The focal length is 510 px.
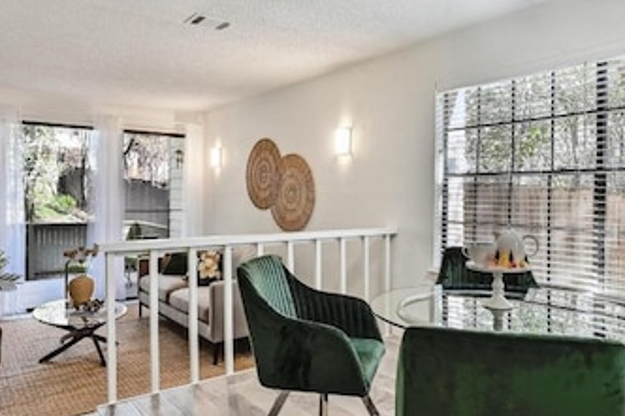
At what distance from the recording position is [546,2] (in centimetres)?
301

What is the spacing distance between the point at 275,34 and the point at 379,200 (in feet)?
5.08

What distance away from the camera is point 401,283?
13.2ft

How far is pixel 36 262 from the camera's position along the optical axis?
6160 mm

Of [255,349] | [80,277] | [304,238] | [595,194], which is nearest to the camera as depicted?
[255,349]

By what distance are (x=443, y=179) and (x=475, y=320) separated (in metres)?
1.90

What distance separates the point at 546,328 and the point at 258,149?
4.39 m

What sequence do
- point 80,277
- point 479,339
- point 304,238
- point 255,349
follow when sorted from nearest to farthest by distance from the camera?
point 479,339, point 255,349, point 304,238, point 80,277

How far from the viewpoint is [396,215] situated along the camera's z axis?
4.05m

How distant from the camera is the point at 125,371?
4.07 m

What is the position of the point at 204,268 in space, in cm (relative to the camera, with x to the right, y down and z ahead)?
(-106, 59, 510)

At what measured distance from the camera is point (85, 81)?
5234 millimetres

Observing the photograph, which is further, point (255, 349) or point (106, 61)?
point (106, 61)

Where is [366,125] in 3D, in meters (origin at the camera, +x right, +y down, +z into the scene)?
(0.47, -0.72, 4.35)

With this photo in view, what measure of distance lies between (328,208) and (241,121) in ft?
6.67

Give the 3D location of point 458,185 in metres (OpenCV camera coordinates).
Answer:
(1.05, -0.17, 3.62)

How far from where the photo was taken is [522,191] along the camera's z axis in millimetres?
3217

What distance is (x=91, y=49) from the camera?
4.11 meters

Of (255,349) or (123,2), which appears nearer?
(255,349)

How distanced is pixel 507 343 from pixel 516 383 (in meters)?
0.09

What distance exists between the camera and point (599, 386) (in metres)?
1.13

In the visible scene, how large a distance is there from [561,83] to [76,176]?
5.53m
